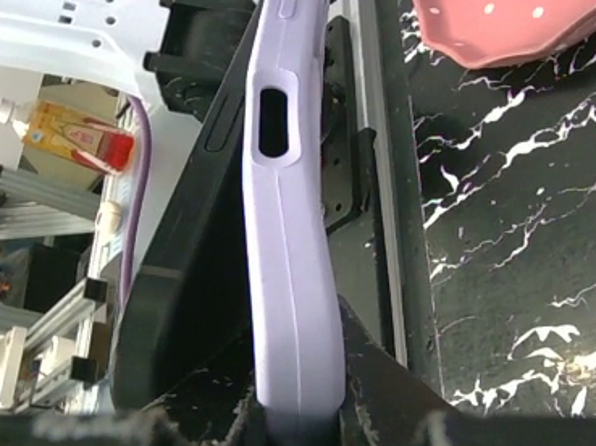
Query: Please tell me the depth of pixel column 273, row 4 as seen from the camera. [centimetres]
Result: Roughly 13.8 centimetres
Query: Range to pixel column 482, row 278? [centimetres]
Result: Roughly 34.7 centimetres
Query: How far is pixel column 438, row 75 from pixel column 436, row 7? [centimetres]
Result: Roughly 4.7 centimetres
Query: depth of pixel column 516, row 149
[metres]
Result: Roughly 0.354 metres
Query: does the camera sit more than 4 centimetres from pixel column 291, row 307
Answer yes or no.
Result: Yes
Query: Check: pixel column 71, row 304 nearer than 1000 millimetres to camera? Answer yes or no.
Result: Yes
